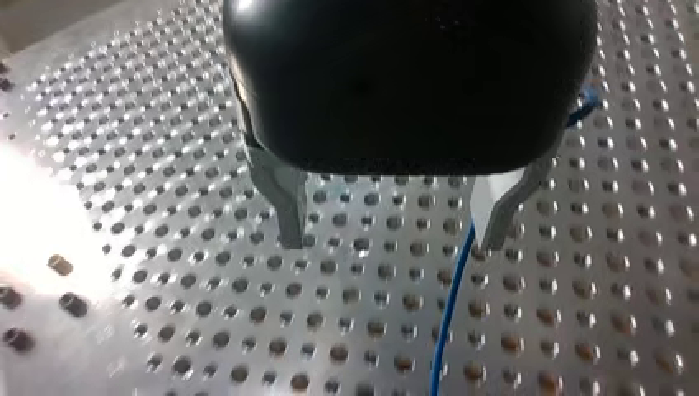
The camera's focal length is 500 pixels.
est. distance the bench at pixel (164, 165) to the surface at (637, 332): 26.2 cm
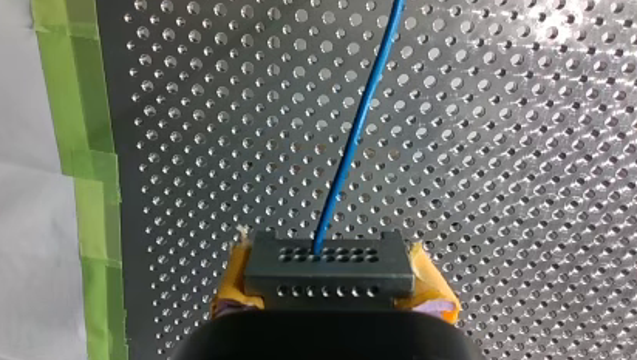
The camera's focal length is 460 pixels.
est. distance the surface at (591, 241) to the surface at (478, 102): 16.0 cm
